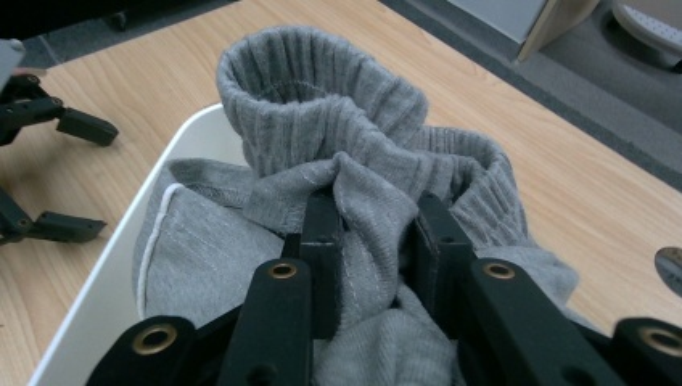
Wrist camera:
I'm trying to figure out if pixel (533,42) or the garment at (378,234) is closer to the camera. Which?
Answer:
garment at (378,234)
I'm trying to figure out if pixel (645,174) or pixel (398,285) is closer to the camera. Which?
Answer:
pixel (398,285)
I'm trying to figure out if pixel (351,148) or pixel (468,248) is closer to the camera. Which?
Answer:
pixel (468,248)
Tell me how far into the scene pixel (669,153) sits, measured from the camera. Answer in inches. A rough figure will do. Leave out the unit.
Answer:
46
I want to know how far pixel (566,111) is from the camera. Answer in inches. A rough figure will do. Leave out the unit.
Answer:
50
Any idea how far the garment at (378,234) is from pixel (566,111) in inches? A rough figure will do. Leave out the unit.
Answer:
58
